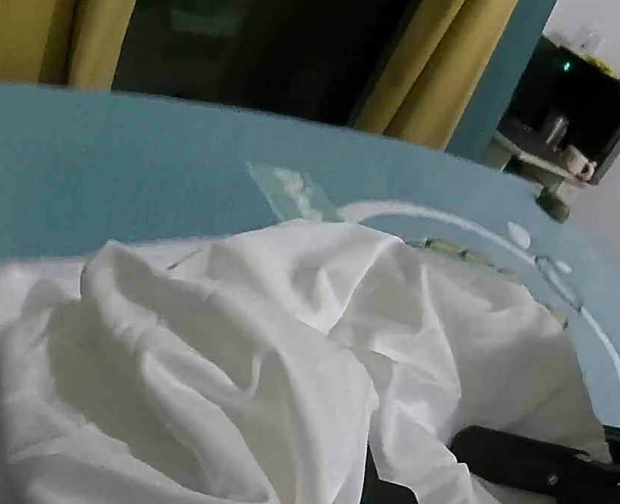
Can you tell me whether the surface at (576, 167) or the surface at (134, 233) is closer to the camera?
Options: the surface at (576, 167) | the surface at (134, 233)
the surface at (134, 233)
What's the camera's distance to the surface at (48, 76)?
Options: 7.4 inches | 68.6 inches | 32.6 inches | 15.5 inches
15.5 inches
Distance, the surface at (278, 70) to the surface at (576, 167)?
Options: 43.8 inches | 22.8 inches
43.8 inches
